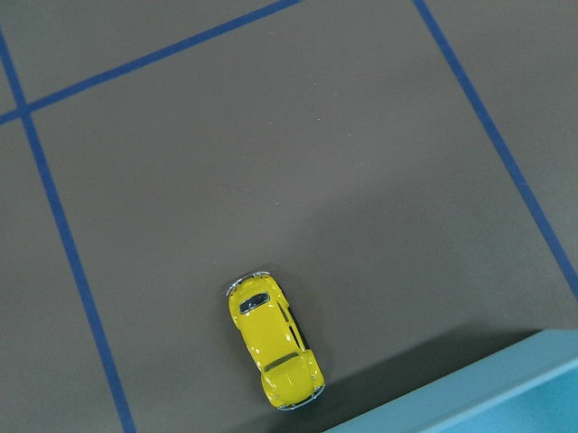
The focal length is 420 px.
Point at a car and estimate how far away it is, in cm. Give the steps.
Pixel: (292, 378)
Edge pixels: (245, 275), (303, 404)
Size in the image = √((303 - 245)² + (404 - 275)²) = 141 px
Physical size ≈ 11.4 cm
Depth = focal length · physical size / size in the image = 420 · 11.4 / 141 = 34.0 cm
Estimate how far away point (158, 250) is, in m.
0.376
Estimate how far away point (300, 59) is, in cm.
39.7
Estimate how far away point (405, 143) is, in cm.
37.9
